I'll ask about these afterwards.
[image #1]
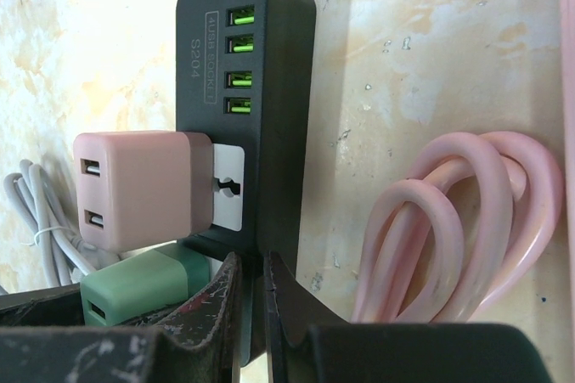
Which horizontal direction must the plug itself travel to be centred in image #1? right
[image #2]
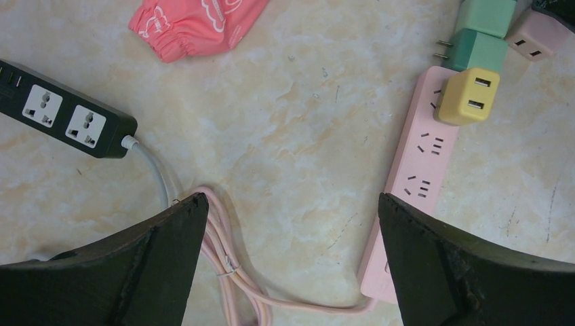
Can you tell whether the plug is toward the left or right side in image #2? right
